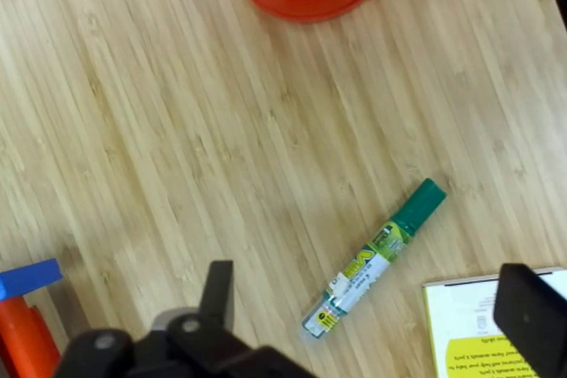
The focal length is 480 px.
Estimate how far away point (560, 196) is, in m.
0.312
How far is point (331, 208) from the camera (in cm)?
33.2
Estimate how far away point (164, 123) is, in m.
0.344
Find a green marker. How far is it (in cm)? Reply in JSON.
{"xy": [343, 293], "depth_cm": 31.2}
